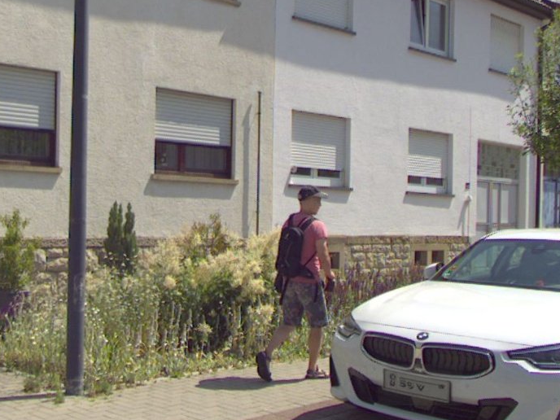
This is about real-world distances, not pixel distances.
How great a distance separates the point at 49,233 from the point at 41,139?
145 cm

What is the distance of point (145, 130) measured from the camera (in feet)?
39.8

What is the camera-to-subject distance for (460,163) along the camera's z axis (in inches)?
767

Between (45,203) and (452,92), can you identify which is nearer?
(45,203)

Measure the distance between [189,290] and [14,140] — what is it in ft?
13.1

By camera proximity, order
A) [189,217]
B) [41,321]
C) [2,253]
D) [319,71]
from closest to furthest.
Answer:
[41,321], [2,253], [189,217], [319,71]

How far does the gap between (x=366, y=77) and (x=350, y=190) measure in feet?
7.20

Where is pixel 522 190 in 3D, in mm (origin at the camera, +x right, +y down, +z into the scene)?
(5968, -487, 21990)

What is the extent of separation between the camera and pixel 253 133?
1401cm

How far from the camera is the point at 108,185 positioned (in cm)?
1163

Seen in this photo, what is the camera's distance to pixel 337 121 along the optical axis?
16.0 meters

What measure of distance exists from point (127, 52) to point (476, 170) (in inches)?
410

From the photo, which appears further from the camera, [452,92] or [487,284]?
[452,92]

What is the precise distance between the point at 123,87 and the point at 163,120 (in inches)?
38.3

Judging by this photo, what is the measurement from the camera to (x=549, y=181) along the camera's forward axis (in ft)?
76.7

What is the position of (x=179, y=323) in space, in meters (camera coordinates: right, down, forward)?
(-1.04, 1.12, 8.25)

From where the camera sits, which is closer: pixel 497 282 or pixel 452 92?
pixel 497 282

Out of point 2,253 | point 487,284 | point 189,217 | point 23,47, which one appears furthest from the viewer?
point 189,217

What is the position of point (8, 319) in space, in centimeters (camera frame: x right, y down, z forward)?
(-293, 115, 841)

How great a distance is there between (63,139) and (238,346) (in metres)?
4.31

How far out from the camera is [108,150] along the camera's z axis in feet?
38.1

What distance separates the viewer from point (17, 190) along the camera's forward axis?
10399mm

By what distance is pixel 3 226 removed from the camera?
1021 centimetres
